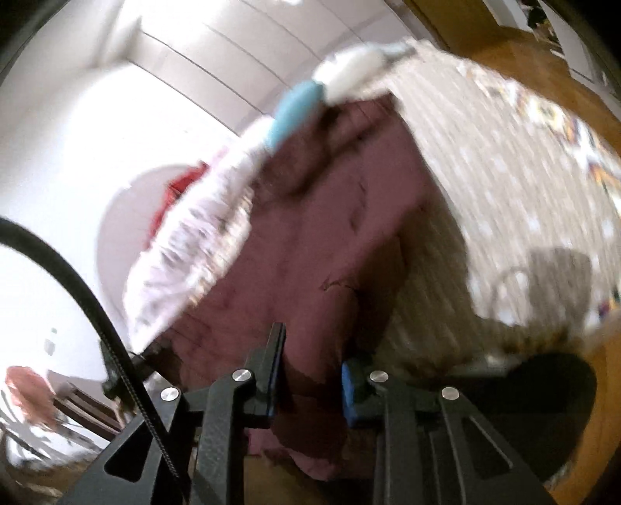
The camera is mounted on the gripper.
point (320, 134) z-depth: 47.0 cm.
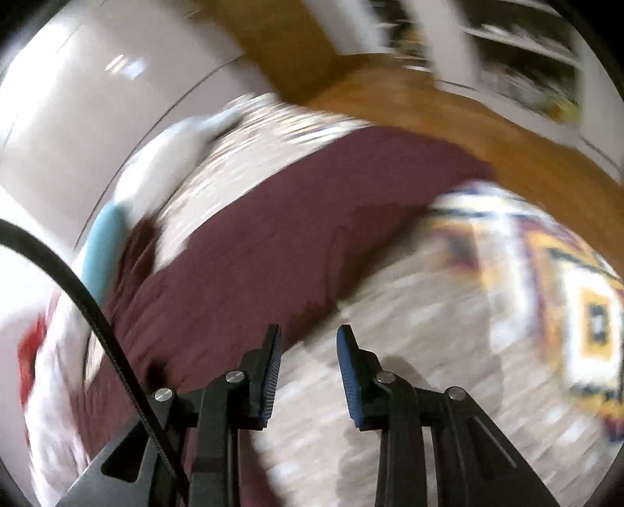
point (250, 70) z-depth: 167.7 cm.
